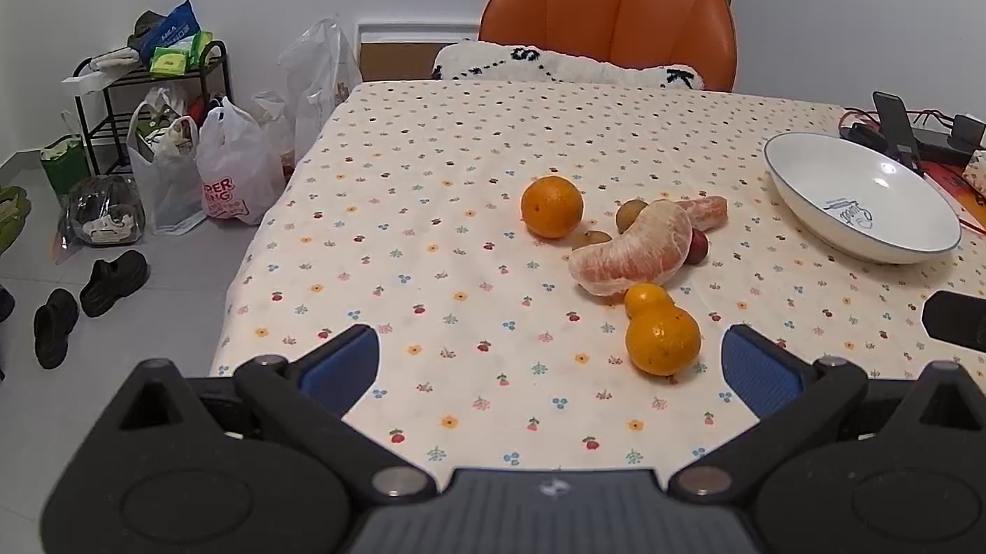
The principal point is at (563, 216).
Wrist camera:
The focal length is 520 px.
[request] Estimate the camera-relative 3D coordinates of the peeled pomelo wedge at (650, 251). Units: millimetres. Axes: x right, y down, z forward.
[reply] [60, 28, 313]
